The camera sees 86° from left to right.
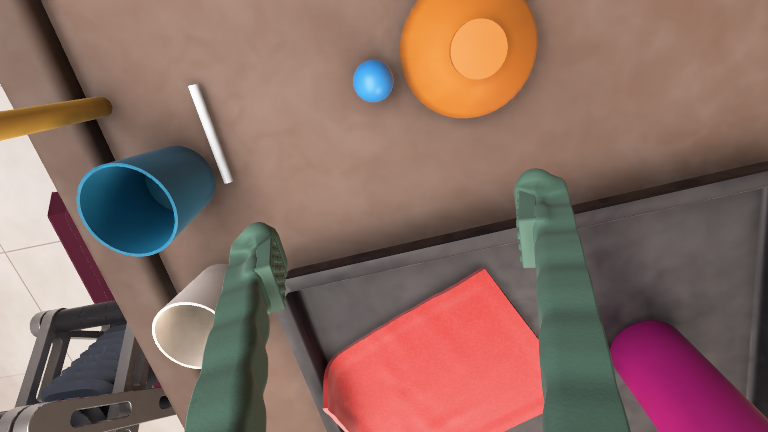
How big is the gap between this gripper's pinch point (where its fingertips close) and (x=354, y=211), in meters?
0.188

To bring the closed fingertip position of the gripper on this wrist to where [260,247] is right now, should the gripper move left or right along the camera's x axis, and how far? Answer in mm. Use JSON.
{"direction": "left", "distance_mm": 52}

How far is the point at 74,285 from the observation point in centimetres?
131.7

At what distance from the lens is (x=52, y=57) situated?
1.002 feet

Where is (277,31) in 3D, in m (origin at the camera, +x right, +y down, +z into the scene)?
(-0.079, -0.137, 0.307)

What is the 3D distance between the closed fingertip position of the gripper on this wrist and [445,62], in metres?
0.151

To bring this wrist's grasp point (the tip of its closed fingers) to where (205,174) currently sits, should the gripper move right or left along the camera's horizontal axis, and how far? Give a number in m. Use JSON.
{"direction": "left", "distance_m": 0.149}

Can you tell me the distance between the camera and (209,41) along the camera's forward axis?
1.021 feet

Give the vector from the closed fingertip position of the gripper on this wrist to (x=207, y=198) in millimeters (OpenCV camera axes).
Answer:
(-149, -17, 163)

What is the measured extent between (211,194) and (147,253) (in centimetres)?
7.4

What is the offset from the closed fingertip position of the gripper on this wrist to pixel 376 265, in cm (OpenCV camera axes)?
(-1.1, 3.8, 16.5)

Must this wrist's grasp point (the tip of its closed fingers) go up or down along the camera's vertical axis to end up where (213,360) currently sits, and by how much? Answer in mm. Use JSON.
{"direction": "down", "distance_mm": 32}

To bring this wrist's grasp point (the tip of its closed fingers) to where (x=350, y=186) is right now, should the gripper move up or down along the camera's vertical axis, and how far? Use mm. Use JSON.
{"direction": "up", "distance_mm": 28}

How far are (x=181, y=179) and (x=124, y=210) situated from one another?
0.063 m

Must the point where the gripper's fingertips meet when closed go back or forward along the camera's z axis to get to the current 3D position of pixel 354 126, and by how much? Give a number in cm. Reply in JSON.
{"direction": "forward", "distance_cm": 15.9}

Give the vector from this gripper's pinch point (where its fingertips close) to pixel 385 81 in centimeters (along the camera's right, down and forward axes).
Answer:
(-0.4, -9.8, 12.0)

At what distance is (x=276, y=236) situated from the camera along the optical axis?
0.553 feet

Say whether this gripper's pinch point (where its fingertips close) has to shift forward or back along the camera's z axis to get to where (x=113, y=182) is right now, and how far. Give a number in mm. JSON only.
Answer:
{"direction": "forward", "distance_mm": 132}

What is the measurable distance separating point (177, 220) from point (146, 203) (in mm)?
81

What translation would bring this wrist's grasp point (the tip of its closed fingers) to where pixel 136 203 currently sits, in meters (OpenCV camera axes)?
(-0.203, -0.013, 0.157)
